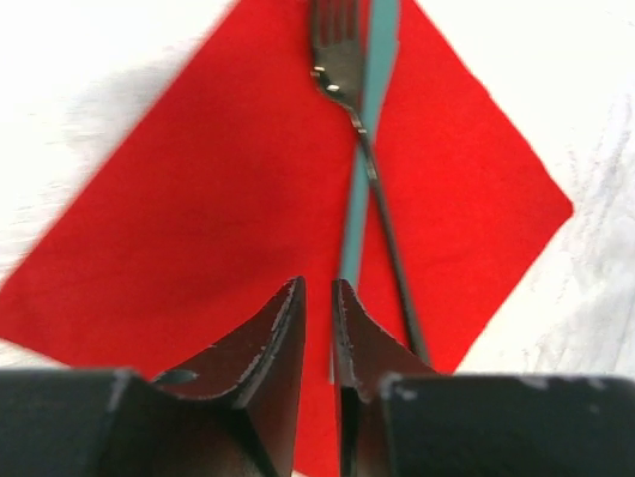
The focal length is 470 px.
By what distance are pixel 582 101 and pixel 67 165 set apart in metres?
0.252

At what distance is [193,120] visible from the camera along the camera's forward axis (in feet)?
0.569

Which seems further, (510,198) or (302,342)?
(510,198)

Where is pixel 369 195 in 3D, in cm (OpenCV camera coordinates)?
(2.3, -1.9, 21.0)

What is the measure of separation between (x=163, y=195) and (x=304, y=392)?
111 mm

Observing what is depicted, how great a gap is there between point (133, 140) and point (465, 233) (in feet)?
0.524

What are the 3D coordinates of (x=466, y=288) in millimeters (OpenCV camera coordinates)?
(79, 26, 246)

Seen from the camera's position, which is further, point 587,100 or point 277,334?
point 587,100

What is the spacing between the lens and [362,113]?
197 millimetres

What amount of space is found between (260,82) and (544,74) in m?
0.151

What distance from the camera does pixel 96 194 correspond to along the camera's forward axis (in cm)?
16.7

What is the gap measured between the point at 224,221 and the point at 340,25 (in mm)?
89

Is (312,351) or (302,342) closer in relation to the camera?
(302,342)

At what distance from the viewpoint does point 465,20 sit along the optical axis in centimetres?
21.0

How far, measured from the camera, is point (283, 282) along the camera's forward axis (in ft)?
0.666

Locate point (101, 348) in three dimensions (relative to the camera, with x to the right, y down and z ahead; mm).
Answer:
(-81, 41, 180)

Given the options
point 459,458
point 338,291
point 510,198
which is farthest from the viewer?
point 510,198

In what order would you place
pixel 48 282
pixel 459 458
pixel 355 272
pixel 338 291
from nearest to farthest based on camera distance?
pixel 459 458 < pixel 338 291 < pixel 48 282 < pixel 355 272

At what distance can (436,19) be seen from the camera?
0.669 feet

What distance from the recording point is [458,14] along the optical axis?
0.207 meters

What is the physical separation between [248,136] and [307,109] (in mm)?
26

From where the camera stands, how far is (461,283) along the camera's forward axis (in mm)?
244

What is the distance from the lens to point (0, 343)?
0.550 ft
